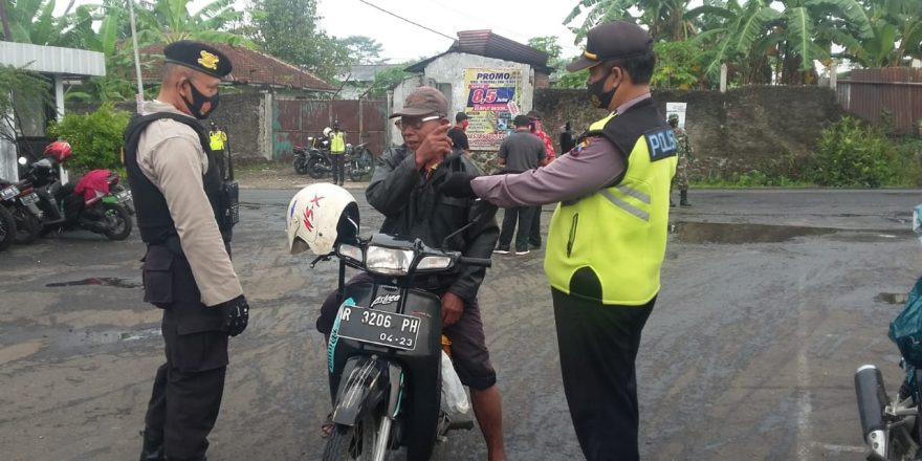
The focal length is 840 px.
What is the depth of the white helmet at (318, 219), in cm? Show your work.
Opposite edges: (286, 219), (360, 219)
Physical span ≈ 30.6 cm
Span in the image = 360 - 286 = 74 px
Depth = focal length × physical span / span in the image = 840 × 30.6 / 74 = 347.4 cm
